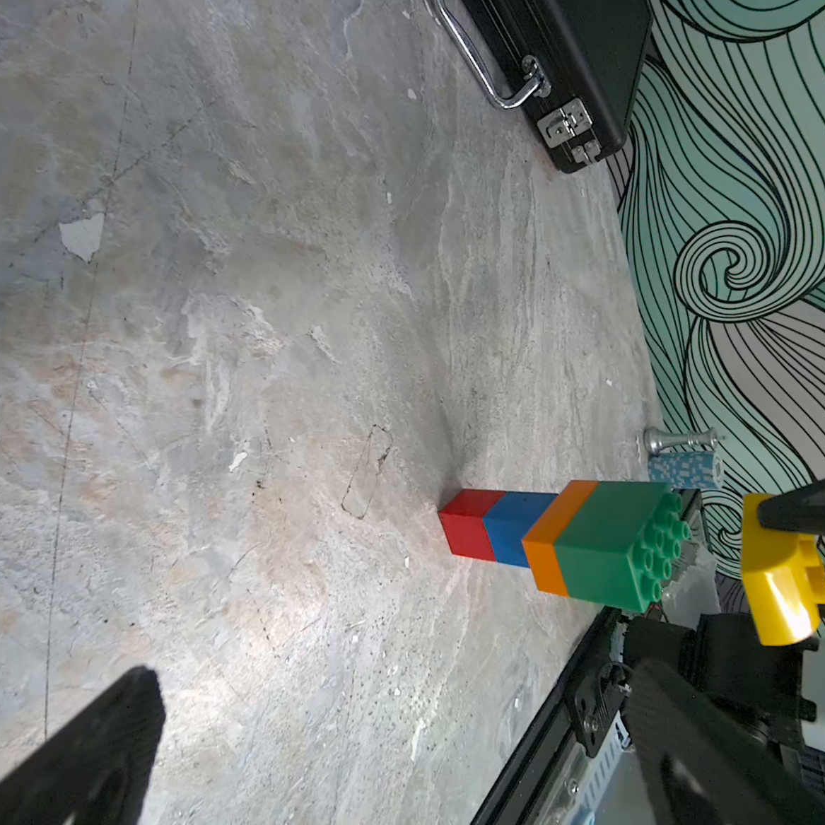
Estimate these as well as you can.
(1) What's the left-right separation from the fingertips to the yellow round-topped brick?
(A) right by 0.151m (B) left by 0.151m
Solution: (A)
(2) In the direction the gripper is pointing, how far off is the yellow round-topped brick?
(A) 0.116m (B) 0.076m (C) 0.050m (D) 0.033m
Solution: (B)
